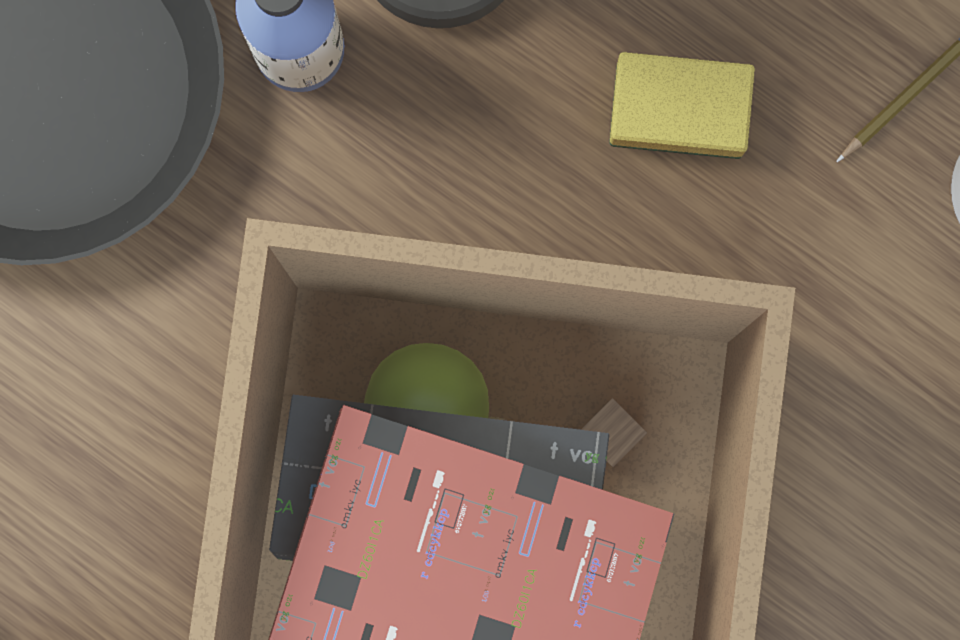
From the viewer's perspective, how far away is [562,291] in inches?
53.34

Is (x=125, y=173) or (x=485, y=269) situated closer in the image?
(x=485, y=269)

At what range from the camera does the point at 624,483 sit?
1.519 meters

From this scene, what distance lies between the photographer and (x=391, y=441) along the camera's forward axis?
4.463 feet

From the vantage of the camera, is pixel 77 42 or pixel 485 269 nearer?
pixel 485 269

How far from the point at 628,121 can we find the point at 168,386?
1.095 ft

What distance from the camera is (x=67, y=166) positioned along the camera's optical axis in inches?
60.49

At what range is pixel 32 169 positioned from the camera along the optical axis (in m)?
1.536

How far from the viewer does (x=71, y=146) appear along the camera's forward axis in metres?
1.538

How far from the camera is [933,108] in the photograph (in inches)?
60.79

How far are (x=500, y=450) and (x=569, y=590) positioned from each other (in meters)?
0.092

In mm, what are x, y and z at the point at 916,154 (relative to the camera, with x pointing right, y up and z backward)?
(278, 105, -1541)

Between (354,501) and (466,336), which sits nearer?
(354,501)

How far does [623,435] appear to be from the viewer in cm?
149.1

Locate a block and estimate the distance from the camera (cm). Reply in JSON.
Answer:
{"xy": [618, 430], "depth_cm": 149.2}

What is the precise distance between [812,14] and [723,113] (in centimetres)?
9.8

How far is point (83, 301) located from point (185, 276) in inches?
2.61

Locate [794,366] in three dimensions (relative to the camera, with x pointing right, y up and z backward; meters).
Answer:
(0.199, -0.029, -1.529)
